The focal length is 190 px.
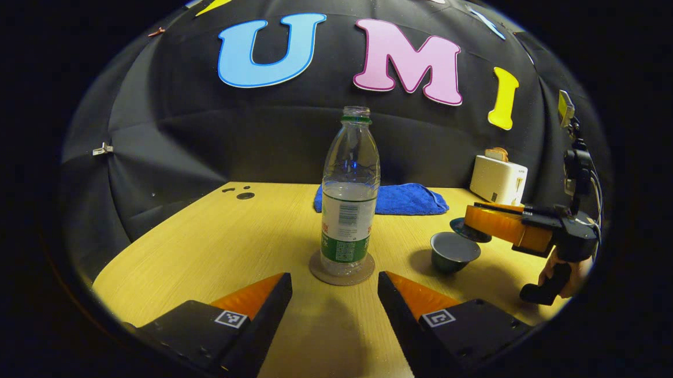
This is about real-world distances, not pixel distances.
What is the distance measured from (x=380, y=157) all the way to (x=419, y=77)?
0.306 metres

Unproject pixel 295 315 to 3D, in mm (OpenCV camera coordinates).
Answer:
(-45, 164, 159)

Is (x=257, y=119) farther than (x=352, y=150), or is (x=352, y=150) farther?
(x=257, y=119)

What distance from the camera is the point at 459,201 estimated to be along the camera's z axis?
0.490 meters

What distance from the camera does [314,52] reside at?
0.358 m

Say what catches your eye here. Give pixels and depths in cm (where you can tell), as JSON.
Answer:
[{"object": "coaster", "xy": [339, 279], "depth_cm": 21.8}, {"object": "teacup", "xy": [454, 251]}, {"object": "tabletop", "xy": [219, 239], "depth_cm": 28.3}]

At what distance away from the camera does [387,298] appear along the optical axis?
0.117 m

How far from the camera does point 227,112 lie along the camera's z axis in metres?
0.428

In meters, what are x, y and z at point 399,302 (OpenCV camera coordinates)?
(0.043, 0.085, 0.096)

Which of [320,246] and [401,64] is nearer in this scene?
[320,246]

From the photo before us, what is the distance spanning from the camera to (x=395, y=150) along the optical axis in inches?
20.12

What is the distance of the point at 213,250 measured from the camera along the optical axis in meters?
0.250

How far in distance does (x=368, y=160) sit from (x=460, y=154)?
535 mm

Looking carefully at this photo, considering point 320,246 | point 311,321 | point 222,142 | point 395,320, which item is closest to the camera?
point 395,320

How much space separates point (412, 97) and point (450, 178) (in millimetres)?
341

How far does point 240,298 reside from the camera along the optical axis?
0.301ft

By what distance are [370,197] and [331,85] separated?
0.391 m

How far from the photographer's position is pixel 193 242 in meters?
0.259
